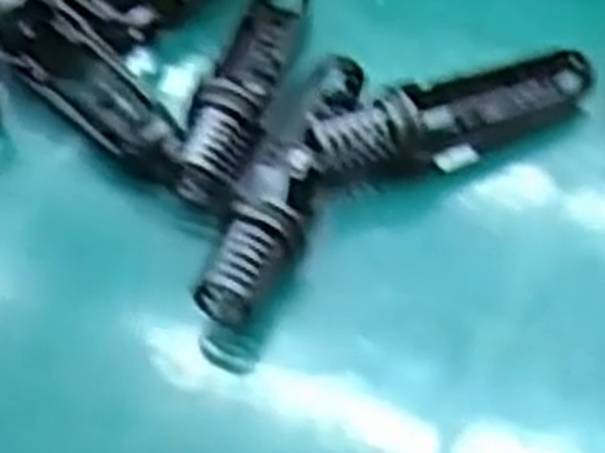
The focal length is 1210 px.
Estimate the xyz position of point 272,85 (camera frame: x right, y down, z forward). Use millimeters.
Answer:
(-12, -55, 478)

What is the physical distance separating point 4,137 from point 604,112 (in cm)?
24.5

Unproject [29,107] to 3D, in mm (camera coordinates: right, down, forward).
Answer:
(-109, -48, 492)

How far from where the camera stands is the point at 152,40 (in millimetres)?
512

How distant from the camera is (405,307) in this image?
43.8 centimetres

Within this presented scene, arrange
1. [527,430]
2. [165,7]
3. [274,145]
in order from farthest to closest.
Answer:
[165,7], [274,145], [527,430]

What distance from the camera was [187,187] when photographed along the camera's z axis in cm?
44.6

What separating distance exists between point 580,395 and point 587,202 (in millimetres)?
90

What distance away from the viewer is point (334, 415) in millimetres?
415

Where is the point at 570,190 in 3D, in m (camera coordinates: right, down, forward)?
(0.105, -0.014, 0.468)

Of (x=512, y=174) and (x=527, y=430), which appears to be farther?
(x=512, y=174)

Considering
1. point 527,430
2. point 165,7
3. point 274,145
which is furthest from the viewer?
point 165,7

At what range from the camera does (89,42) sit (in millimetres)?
480

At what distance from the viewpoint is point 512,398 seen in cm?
40.9

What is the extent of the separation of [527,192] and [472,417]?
10.3cm

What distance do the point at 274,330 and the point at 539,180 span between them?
122mm

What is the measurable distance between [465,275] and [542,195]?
51mm

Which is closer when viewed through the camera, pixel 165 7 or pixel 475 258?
pixel 475 258

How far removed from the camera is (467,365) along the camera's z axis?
419 mm

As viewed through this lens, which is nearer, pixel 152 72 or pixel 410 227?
pixel 410 227

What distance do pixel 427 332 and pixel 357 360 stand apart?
0.089 ft

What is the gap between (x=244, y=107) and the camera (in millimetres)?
460

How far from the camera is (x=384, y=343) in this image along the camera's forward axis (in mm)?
429
